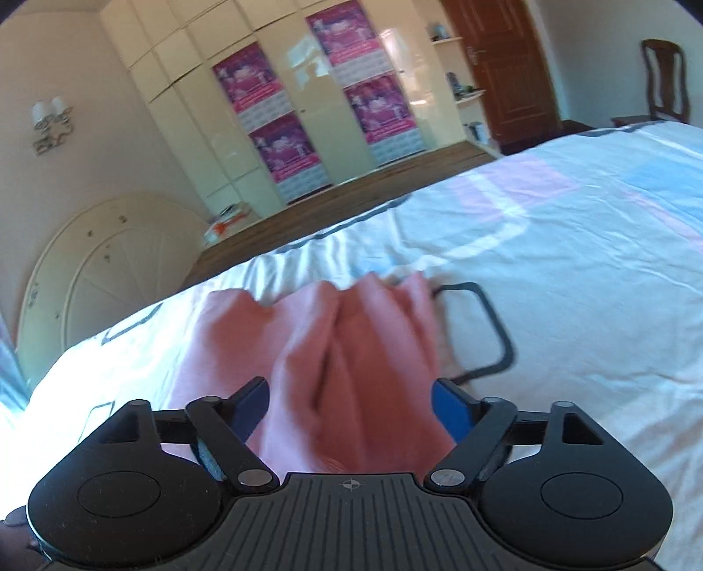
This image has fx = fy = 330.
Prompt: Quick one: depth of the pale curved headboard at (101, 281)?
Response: 125 centimeters

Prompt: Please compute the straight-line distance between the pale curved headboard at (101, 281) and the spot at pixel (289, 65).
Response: 182 centimeters

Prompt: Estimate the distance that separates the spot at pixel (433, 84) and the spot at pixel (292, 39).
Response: 104 centimeters

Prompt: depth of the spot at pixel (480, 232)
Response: 34 centimeters

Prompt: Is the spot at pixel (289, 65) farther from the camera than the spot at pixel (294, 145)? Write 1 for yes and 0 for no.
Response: 0

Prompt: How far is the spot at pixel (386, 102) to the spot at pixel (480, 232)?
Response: 214 centimeters

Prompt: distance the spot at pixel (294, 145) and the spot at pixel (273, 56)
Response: 71 centimeters

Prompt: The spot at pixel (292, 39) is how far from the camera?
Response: 169 centimeters

